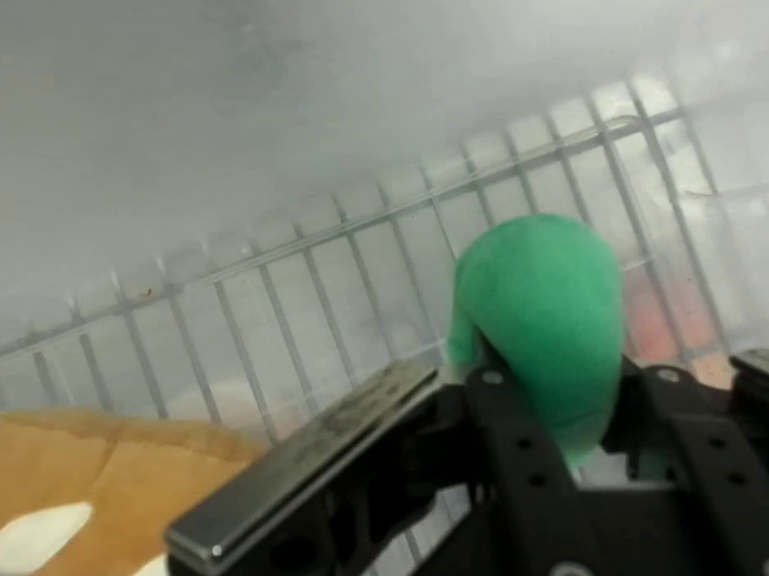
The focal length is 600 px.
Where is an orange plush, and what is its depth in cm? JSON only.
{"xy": [98, 469], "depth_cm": 19.2}
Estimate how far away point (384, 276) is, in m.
0.251
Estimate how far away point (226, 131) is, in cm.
24.6
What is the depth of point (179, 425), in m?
0.210
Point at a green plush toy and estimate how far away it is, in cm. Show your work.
Pixel: (550, 298)
Edges: (450, 328), (623, 344)
Size in pixels = √((623 - 450)² + (344 - 328)²) = 174 px
Real size ≈ 4.3 cm
Depth = focal length × real size / size in pixels = 600 × 4.3 / 174 = 14.8 cm
